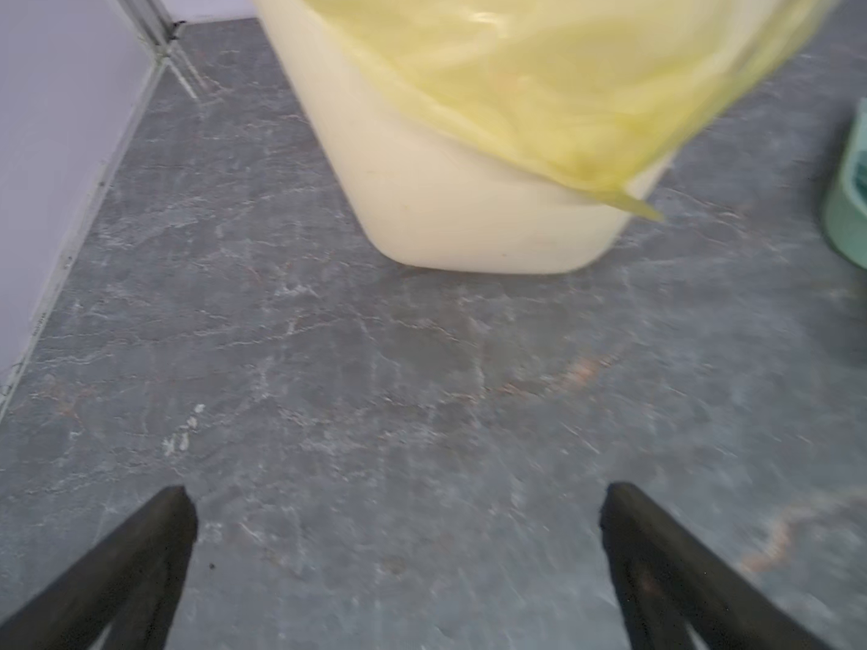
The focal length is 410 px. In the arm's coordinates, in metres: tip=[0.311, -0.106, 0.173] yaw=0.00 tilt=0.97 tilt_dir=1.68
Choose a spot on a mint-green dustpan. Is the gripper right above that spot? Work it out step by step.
Mint-green dustpan: pixel (855, 228)
Where the gripper would land: (425, 518)
Error right in the picture ~ 0.265 m
Error up in the picture ~ 0.141 m
Picture right, in the arm's axes = (cos(yaw), sin(yaw)) = (cos(0.00), sin(0.00)) = (1.000, 0.000)
Picture up, in the arm's axes = (-sin(yaw), cos(yaw)) = (0.000, 1.000)
Move = error right * picture right + error up * picture up = 0.265 * (1.000, 0.000) + 0.141 * (0.000, 1.000) = (0.265, 0.141) m
Goal = tip + move = (0.311, -0.106) + (0.265, 0.141) = (0.576, 0.035) m
Length of the move = sqrt(0.265**2 + 0.141**2) = 0.300 m
Lined up (within 0.02 m)? 0.300 >= 0.02, so no
